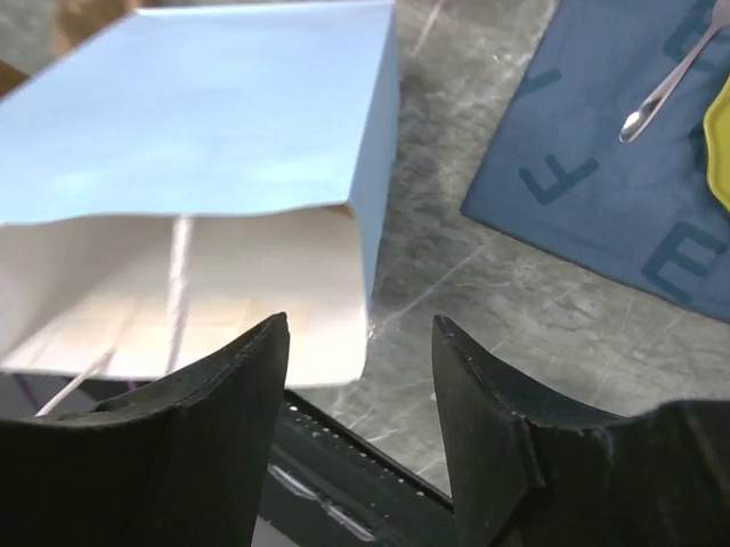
From the look of it, point column 124, row 255 is twenty-nine centimetres from the camera.
Point column 327, row 388 and point column 614, row 196 are thirty centimetres apart.
Of point column 459, row 213 and point column 21, row 214, the one in front from the camera's view is point column 21, row 214.
From the viewpoint of this photo, point column 211, row 41 is twenty-seven centimetres away.
Point column 634, row 92 is at a depth of thirty-six centimetres.
The camera depth at point column 614, row 196 is thirty-six centimetres.
Measured from the camera, point column 327, row 388 is forty-three centimetres away.
